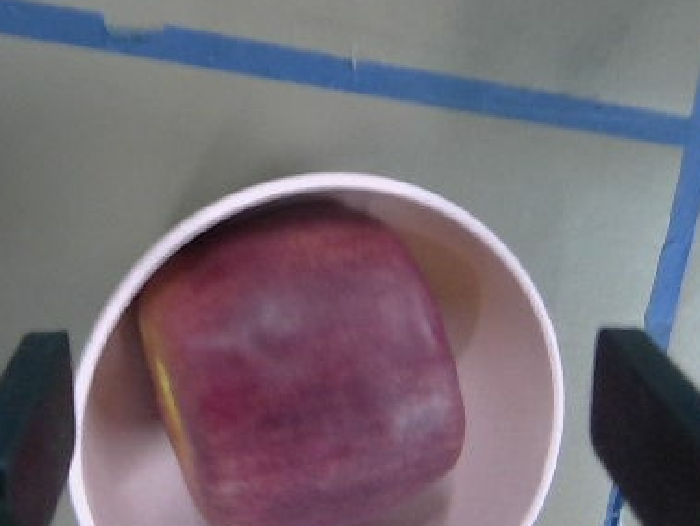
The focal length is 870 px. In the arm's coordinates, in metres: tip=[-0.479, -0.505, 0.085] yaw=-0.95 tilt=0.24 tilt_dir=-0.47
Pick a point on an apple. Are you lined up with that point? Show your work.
Apple: pixel (295, 343)
Going straight down, the gripper lands at: (290, 312)
Error right in the image ~ 0.000 m
Error up in the image ~ -0.006 m
Image right, in the arm's axes = (cos(yaw), sin(yaw)) = (cos(-0.95), sin(-0.95)) = (0.582, -0.813)
Image up, in the arm's axes = (-sin(yaw), cos(yaw)) = (0.813, 0.582)
Move = error right * image right + error up * image up = 0.000 * (0.582, -0.813) + (-0.006) * (0.813, 0.582) = (-0.005, -0.003) m
Target = tip + move = (-0.479, -0.505) + (-0.005, -0.003) = (-0.484, -0.508) m
Length of the move = sqrt((-0.005)**2 + (-0.003)**2) = 0.006 m
Lined up (within 0.02 m)? 0.006 < 0.02, so yes
